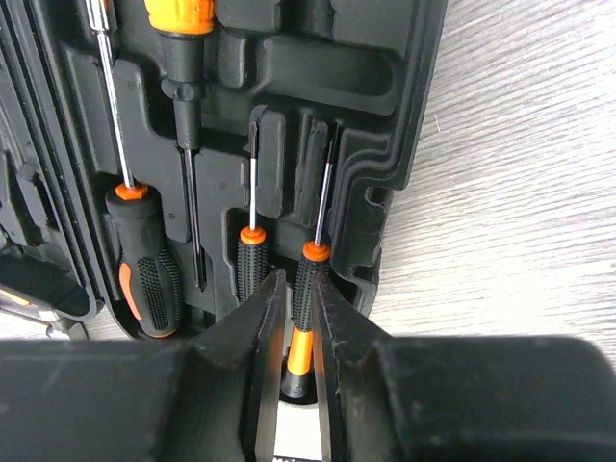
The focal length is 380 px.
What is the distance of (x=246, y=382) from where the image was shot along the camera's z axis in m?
0.06

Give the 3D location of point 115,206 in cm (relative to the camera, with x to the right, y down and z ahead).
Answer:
(-8.5, -1.3, 17.2)

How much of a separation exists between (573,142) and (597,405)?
4.85 inches

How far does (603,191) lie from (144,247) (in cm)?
19.1

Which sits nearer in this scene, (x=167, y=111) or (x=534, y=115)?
(x=534, y=115)

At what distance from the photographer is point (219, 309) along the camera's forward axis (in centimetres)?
19.7

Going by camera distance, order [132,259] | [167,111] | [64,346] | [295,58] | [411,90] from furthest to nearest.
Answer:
[132,259] → [167,111] → [295,58] → [411,90] → [64,346]

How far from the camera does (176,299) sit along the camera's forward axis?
8.44 inches

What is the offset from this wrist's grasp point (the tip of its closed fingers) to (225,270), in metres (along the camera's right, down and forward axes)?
(-0.034, -0.001, 0.029)

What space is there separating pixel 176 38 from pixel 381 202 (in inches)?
3.45

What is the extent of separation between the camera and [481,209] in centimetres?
14.7

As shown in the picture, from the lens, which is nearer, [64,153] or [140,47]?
[140,47]

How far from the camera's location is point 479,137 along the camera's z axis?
5.27 inches

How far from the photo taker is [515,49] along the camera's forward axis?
11.7 cm

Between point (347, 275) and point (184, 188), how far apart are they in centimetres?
7.7

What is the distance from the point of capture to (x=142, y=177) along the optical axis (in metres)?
0.17

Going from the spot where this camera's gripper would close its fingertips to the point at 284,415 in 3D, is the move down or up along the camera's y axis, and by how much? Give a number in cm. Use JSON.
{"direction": "down", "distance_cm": 11.7}

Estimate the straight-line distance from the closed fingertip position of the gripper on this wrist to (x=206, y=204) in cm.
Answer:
5.0

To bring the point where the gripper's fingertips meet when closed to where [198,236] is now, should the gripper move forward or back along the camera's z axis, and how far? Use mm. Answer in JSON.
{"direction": "forward", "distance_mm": 24}

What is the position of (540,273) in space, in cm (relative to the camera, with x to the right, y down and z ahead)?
(9.7, 1.6, 15.3)

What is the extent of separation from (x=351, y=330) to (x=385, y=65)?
0.267ft

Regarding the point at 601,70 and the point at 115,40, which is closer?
the point at 601,70

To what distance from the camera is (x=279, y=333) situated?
0.421 ft

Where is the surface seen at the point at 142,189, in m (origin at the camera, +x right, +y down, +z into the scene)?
(-0.074, -0.021, 0.175)

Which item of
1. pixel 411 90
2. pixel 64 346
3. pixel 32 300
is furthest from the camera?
pixel 32 300

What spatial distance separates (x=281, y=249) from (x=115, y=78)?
9.5cm

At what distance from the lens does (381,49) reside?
0.11m
